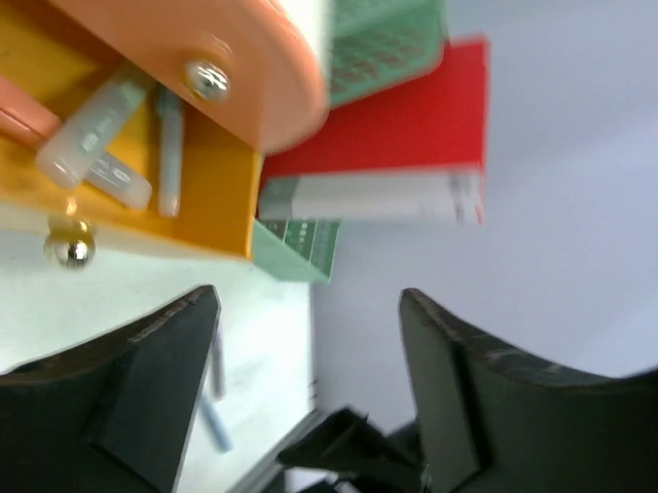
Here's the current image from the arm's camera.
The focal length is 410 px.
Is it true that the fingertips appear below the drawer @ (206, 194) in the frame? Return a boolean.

True

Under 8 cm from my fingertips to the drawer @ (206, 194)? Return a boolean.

False

